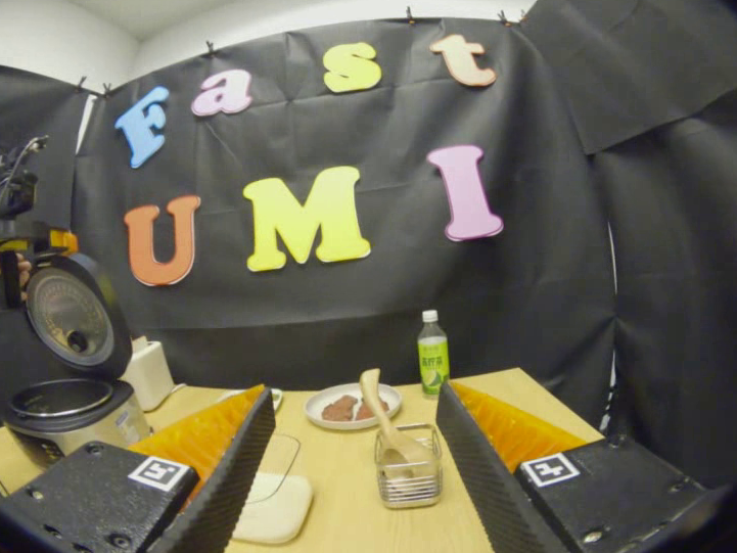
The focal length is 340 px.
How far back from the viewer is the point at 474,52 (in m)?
0.903

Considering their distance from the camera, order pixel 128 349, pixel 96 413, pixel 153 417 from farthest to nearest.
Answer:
1. pixel 153 417
2. pixel 128 349
3. pixel 96 413

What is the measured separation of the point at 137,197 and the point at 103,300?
29.10 inches

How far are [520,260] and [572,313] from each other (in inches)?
10.22

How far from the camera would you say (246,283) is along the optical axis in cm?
91.7

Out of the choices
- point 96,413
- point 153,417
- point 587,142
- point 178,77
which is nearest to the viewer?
point 96,413

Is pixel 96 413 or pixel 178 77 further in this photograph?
pixel 178 77

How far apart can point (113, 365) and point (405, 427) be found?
491 millimetres

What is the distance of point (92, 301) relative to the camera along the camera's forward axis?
40.0cm

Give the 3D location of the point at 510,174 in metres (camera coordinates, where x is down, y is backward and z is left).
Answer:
(-0.344, -0.883, -0.437)

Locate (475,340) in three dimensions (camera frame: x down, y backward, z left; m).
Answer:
(0.211, -0.890, -0.310)

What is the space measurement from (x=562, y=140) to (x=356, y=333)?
0.954 metres

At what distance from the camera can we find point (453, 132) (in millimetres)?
908

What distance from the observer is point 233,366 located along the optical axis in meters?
0.889

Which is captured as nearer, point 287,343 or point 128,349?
point 128,349

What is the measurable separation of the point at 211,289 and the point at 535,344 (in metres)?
0.999

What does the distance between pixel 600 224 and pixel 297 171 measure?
3.198ft

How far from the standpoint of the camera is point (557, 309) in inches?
34.14

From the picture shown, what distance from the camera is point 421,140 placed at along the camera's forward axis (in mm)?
918

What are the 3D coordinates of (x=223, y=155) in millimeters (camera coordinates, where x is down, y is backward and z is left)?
(-451, -937, 476)

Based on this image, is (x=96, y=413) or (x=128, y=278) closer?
(x=96, y=413)

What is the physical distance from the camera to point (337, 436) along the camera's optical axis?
538 millimetres

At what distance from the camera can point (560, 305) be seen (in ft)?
2.839
